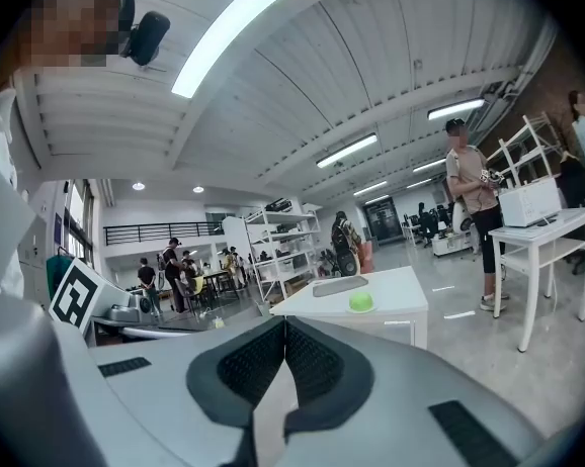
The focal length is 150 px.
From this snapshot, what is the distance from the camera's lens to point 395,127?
8.271 feet

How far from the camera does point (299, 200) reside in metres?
4.798

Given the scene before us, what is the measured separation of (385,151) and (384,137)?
0.704 meters

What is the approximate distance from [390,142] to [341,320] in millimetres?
4167

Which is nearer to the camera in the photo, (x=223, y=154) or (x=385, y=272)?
(x=385, y=272)

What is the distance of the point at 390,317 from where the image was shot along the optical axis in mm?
508

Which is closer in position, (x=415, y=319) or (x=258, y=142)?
(x=415, y=319)

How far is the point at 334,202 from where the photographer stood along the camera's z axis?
18.038 ft

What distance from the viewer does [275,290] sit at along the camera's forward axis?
9.880 ft

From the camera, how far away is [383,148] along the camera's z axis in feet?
10.803

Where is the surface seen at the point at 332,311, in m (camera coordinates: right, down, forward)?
(0.188, 0.362, 0.647)

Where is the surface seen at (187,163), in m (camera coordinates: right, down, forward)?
(-1.802, -1.247, 2.210)

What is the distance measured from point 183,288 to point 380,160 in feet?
18.962

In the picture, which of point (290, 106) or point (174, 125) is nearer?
point (174, 125)

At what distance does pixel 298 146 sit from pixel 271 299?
2979 millimetres

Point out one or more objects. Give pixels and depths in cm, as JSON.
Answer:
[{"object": "vegetable", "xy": [360, 300], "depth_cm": 57.3}]

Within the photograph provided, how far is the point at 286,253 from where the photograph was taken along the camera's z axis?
9.359 feet

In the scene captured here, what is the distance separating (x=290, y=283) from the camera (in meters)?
2.847
